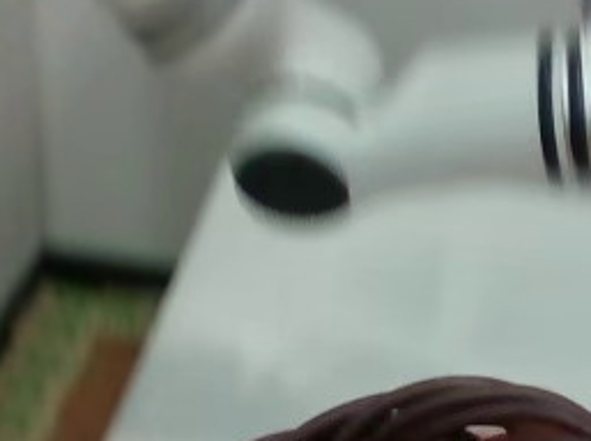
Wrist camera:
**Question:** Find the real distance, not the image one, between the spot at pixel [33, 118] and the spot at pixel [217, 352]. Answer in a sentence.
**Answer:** The spot at pixel [217, 352] lies at a distance from the spot at pixel [33, 118] of about 99.6 cm.

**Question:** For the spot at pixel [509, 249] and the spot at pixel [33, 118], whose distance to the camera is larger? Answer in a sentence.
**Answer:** Of the spot at pixel [509, 249] and the spot at pixel [33, 118], the one with the larger depth is the spot at pixel [33, 118].

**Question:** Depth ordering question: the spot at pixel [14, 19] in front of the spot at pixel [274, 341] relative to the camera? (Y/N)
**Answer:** N

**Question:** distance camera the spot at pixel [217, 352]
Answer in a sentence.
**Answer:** Relative to the camera, the spot at pixel [217, 352] sits at a depth of 71.2 cm.

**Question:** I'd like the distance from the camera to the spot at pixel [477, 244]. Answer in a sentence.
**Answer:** Measured from the camera, the spot at pixel [477, 244] is 81.8 cm away.

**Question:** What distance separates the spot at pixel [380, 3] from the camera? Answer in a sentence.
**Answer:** The spot at pixel [380, 3] lies at roughly 133.0 cm from the camera.

